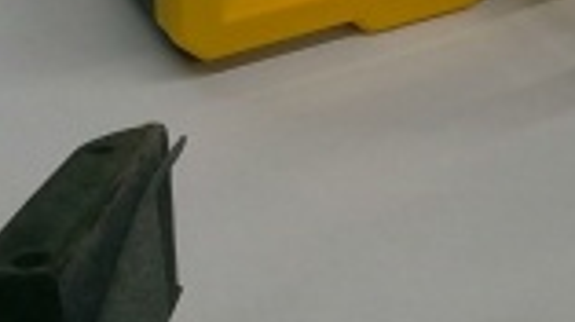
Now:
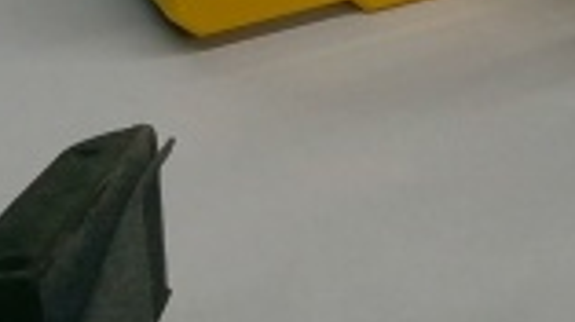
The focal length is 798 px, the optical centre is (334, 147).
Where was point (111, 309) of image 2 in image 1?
on the gripper
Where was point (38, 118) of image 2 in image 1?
[49, 142]
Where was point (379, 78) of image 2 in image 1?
[381, 98]
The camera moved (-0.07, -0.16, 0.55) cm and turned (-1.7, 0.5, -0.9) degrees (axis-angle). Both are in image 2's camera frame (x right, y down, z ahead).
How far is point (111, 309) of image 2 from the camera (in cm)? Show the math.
In image 1: it moves with the camera, so can't triangulate
Estimated depth: about 8.2 cm
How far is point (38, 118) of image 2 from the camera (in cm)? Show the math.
In image 1: (49, 142)
Lens distortion: small
With the camera's turn undone = (49, 142) rotated by (1.7, -0.5, 0.9) degrees = (41, 114)
Shift in y = 114 - 118 = -4 px, too small to triangulate
Estimated depth: about 23.5 cm
